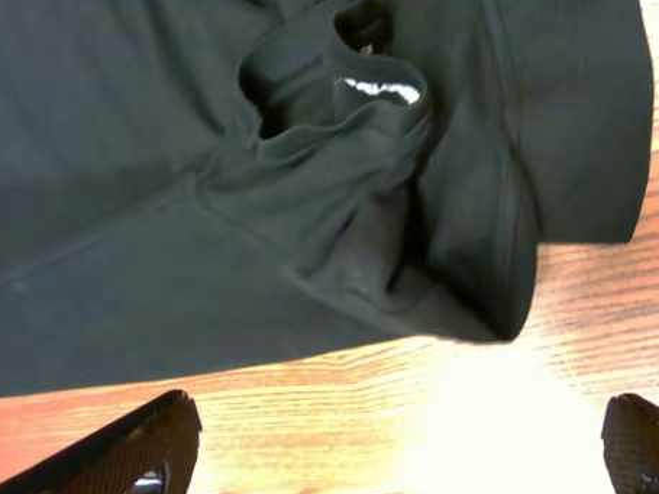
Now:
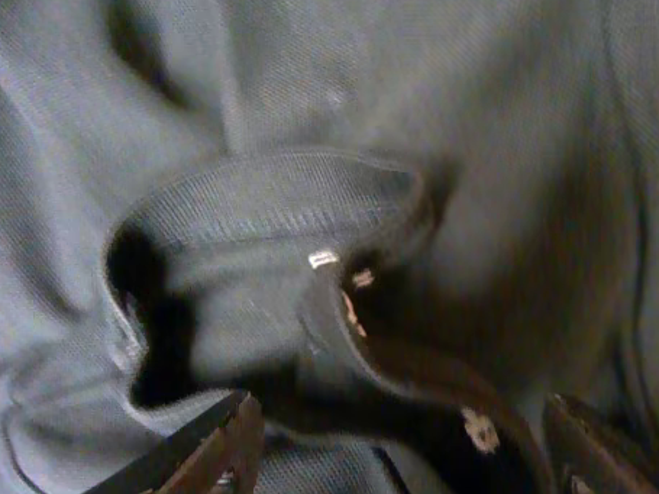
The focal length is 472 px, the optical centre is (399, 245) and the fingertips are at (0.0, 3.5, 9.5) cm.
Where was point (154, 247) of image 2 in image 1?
[257, 77]
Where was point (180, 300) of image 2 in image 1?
[276, 109]
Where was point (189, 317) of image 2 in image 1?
[281, 119]
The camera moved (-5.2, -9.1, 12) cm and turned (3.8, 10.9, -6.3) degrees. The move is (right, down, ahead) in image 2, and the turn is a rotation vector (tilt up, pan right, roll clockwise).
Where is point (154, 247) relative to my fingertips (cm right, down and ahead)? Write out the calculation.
Match in image 1: (257, 77)
Lens distortion: small
With the camera's turn undone = (257, 77) rotated by (-3.8, -10.9, 6.3) degrees = (176, 80)
Parallax in y = 80 - 247 = -167 px
Pixels from centre = 80 - 245 = -165 px
Depth = (focal length × move down - pixels from centre × move ahead) / parallax = (472 × (-9.1) - (-165) × 12) / (-167) = (-4295.2 - (-1980)) / (-167) = -2315.2 / (-167) = 13.9 cm
Right of the camera = (x - centre x) × depth / focal length = (154 - 399) × 13.9 / 472 = -7.2 cm
Down from the camera = (y - centre y) × depth / focal length = (247 - 245) × 13.9 / 472 = 0.1 cm
From the fingertips = (right, down, depth) - fingertips = (-7.2, 0.1, 13.9) - (0.0, 3.5, 9.5) = (-7.2, -3.4, 4.4) cm
Between the fingers? no
